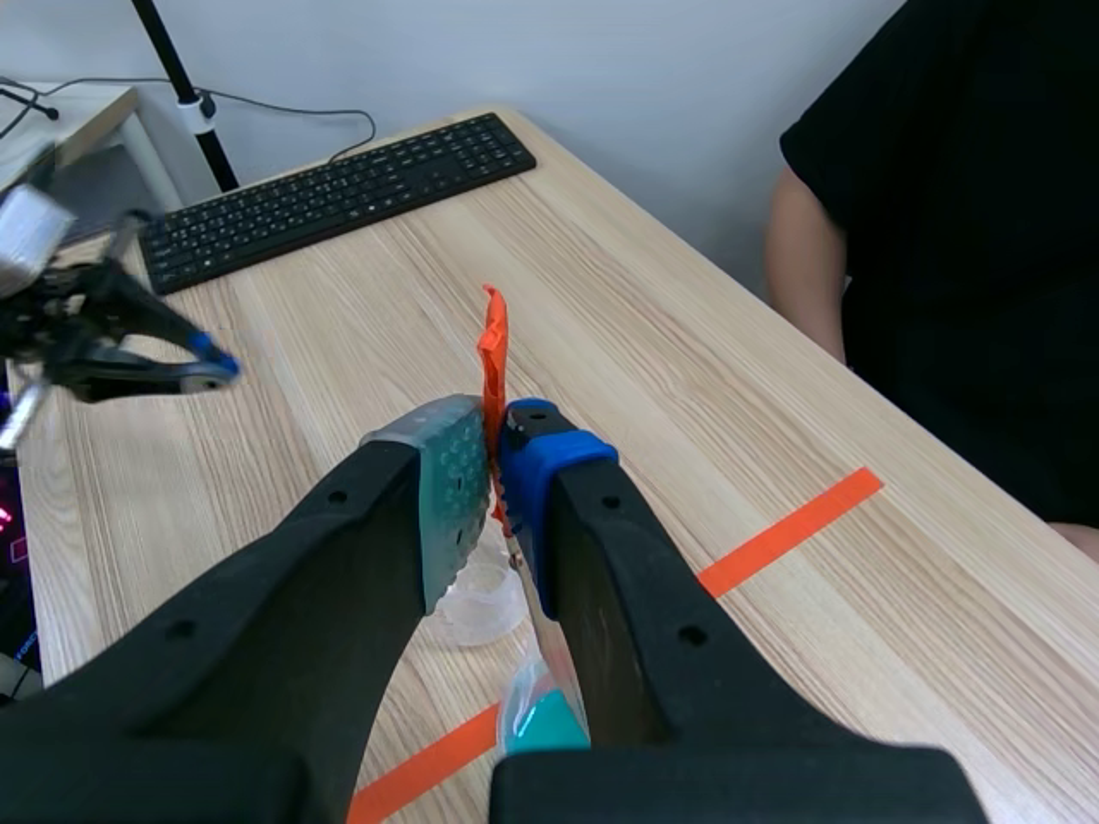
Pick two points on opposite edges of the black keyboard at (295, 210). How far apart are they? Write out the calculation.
Physical size ≈ 41.6 cm
Edge pixels: (145, 261), (516, 137)
Apparent size = √((516 - 145)² + (261 - 137)²) = 391 px
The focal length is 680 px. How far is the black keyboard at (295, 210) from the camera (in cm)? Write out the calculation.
Distance from the camera = focal length · physical size / apparent size = 680 · 41.6 / 391 = 72.3 cm
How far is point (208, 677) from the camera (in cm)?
5.8
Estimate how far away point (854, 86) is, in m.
0.610
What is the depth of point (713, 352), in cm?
57.1
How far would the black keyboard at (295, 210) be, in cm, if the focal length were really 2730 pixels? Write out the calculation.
Distance from the camera = focal length · physical size / apparent size = 2730 · 41.6 / 391 = 290.5 cm
